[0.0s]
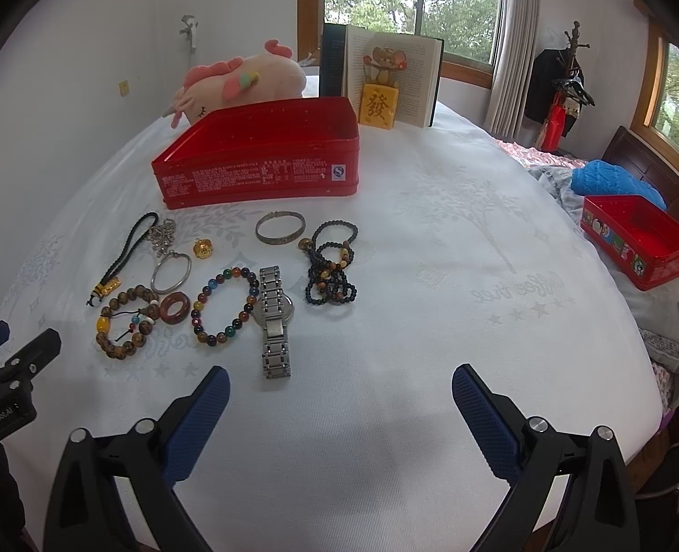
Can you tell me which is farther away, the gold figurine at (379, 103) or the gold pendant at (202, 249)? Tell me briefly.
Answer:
My answer is the gold figurine.
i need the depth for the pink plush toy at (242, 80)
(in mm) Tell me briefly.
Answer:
Estimated at 425 millimeters.
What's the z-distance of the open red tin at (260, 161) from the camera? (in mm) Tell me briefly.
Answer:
It's roughly 267 millimeters from the lens.
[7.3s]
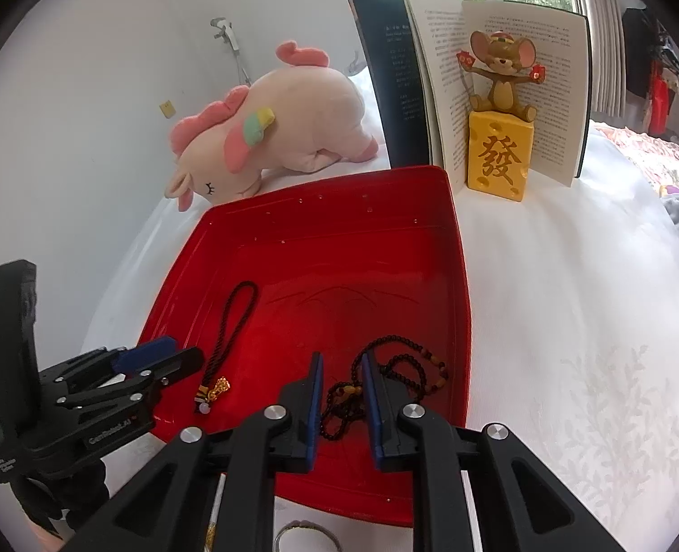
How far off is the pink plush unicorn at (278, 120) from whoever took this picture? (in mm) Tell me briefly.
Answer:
The depth is 290 millimeters.
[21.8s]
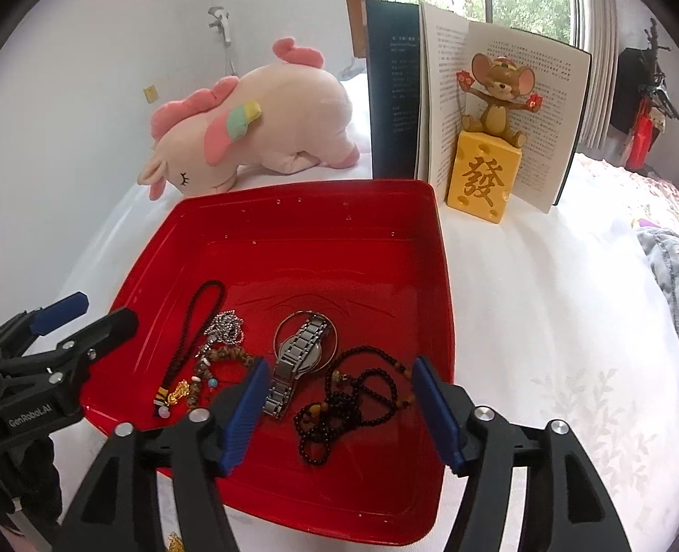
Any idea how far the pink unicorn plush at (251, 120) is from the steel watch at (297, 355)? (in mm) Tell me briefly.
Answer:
It's about 261 millimeters.
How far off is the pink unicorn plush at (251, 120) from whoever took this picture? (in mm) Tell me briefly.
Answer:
It's 273 millimeters away.
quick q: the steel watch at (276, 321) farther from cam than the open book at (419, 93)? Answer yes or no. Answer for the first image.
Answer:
no
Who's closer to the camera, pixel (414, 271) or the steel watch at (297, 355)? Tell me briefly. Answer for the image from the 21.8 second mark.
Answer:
That would be the steel watch at (297, 355).
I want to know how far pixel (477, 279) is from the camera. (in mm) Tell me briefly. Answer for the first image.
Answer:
222 millimeters or so.
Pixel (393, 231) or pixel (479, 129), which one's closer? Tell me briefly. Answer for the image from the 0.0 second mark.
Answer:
Going with pixel (393, 231).
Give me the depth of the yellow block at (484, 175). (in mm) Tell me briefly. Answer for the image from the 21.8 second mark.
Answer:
Around 235 millimeters.
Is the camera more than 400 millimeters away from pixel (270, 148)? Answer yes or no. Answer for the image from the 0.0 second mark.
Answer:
no
